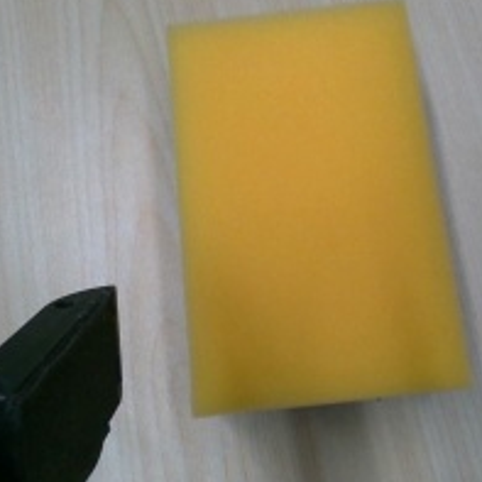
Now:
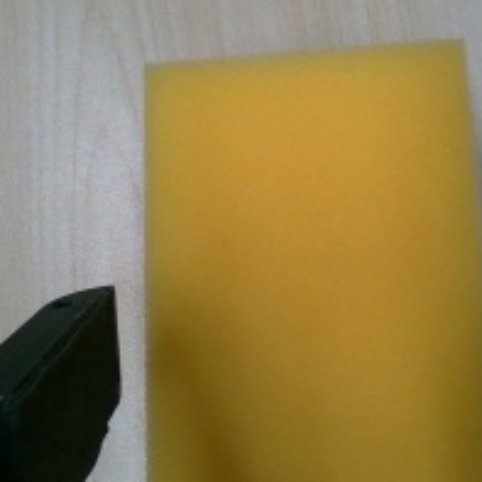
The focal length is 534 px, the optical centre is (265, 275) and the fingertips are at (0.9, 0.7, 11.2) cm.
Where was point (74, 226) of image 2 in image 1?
[105, 203]
